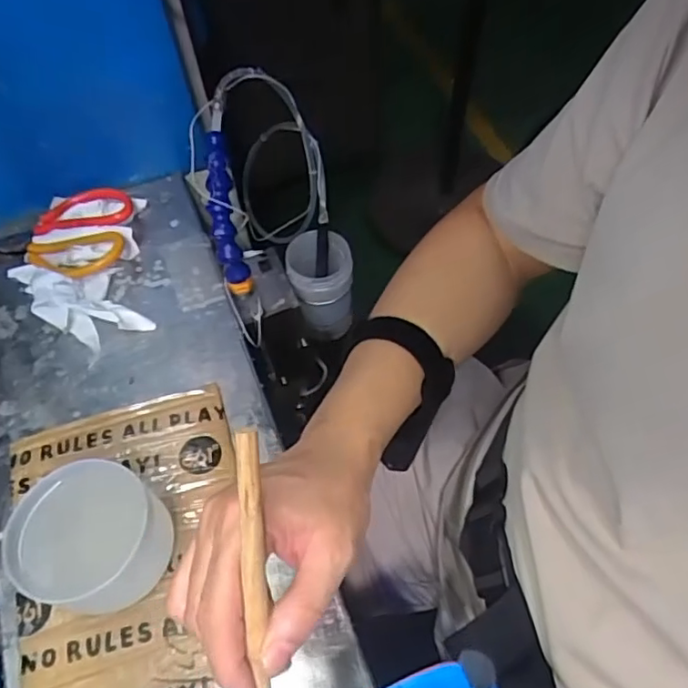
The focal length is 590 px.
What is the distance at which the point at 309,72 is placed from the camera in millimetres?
1085

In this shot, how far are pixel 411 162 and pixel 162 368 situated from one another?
3.928ft

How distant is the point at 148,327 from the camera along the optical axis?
55.7cm

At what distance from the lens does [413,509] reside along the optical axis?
1.814 feet

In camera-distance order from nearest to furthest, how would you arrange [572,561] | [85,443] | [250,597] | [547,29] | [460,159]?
1. [250,597]
2. [572,561]
3. [85,443]
4. [547,29]
5. [460,159]

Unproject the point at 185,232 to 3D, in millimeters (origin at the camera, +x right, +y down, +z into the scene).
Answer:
(-167, -118, 624)

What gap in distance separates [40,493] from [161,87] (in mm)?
423

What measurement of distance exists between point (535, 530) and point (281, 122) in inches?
21.67

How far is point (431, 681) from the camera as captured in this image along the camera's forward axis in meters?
0.297

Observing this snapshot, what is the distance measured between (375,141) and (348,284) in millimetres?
866

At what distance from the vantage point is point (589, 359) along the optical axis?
1.056 ft

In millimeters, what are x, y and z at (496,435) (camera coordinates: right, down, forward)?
(119, 71, 462)

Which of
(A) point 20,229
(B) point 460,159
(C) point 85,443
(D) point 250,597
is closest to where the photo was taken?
(D) point 250,597

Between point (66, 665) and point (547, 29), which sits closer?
point (66, 665)

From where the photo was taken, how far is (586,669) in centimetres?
33.4

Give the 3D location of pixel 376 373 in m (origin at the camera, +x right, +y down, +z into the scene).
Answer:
(0.020, 0.018, 0.360)

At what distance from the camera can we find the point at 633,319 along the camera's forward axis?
0.287 meters

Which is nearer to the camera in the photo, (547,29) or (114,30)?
(114,30)

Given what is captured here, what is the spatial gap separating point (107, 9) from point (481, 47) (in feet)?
3.351

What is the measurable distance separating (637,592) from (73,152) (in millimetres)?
627

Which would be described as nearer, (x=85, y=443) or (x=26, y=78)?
(x=85, y=443)

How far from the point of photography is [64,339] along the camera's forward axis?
558mm

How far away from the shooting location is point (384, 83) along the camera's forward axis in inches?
49.08
